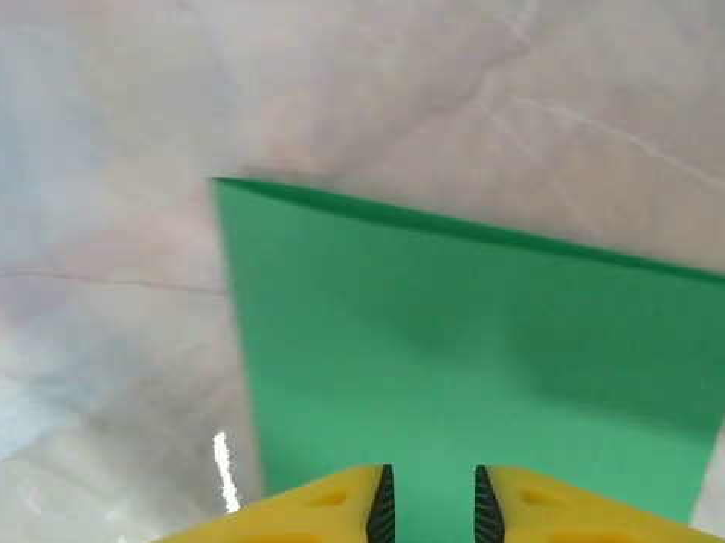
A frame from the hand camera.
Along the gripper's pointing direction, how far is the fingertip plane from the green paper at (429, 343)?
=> About 2.7 cm, forward only.
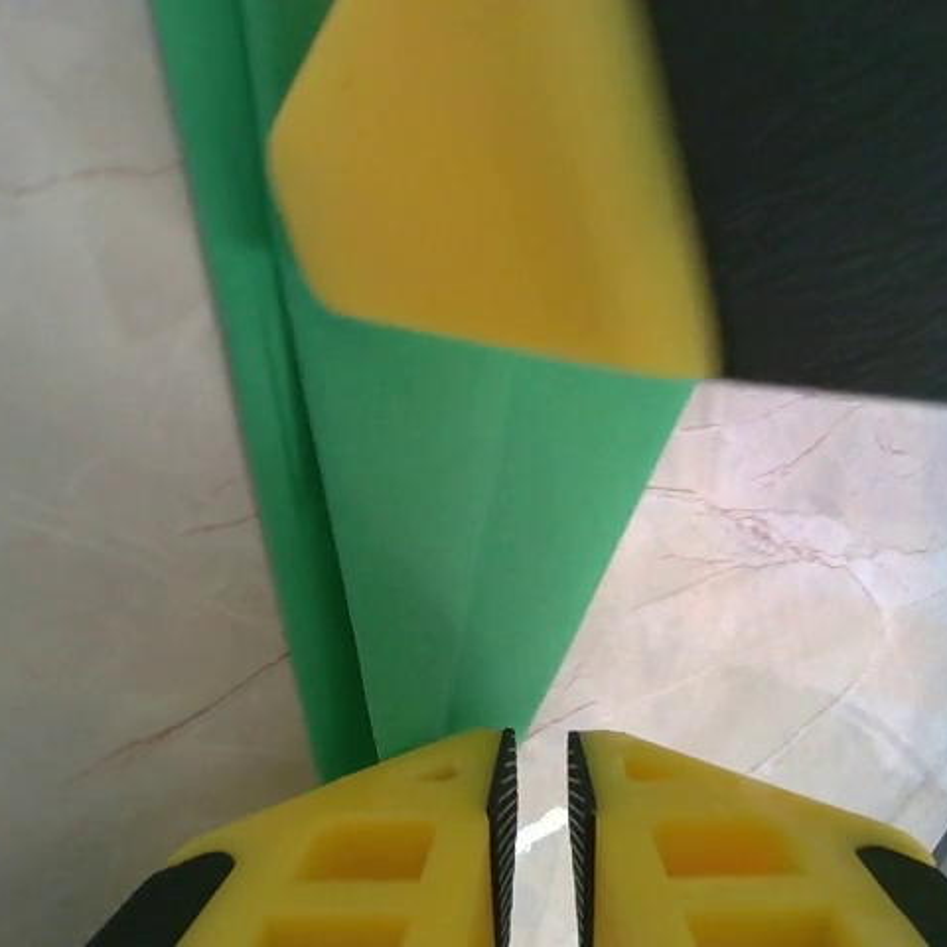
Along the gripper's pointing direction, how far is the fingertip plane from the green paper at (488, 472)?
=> About 1.6 cm, forward only.
